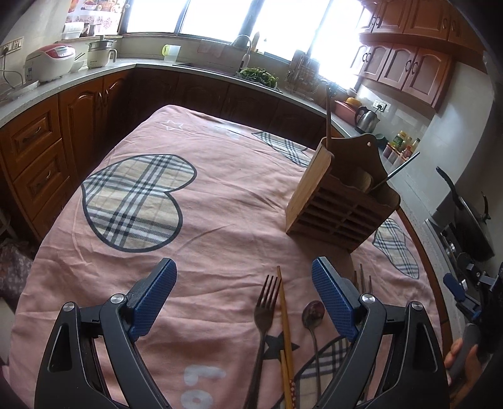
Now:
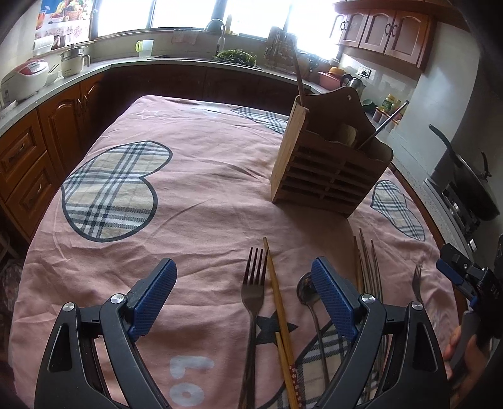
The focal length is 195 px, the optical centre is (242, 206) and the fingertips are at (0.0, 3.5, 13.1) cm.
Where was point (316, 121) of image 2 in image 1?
[336, 164]
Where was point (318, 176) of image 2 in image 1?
[331, 215]
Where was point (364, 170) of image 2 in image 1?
[372, 213]
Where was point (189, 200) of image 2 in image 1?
[212, 223]
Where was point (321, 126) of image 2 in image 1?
[340, 168]
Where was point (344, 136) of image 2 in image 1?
[358, 180]
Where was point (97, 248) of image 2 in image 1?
[120, 257]
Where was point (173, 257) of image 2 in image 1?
[196, 274]
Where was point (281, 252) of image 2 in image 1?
[290, 280]
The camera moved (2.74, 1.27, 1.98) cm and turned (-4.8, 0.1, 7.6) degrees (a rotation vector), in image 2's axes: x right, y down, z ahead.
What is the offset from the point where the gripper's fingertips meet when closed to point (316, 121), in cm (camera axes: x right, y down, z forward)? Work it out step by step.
Same point in image 1: (336, 164)
Lens distortion: too large to triangulate
Depth ≈ 22.9 cm
Right of the camera ≈ 10.0 cm
Down from the camera ≈ -11.4 cm
From the fingertips = (right, down, depth) − fingertips = (10.0, -11.4, 22.9) − (0.0, 3.5, 13.1) = (10.0, -14.9, 9.8) cm
Between the fingers? no
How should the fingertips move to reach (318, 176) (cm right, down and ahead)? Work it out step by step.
Same point in image 1: (331, 215)
Lens distortion: too large to triangulate
Depth ≈ 23.3 cm
Right of the camera ≈ 9.8 cm
Down from the camera ≈ -3.8 cm
From the fingertips = (right, down, depth) − fingertips = (9.8, -3.8, 23.3) − (0.0, 3.5, 13.1) = (9.8, -7.3, 10.2) cm
Between the fingers? no
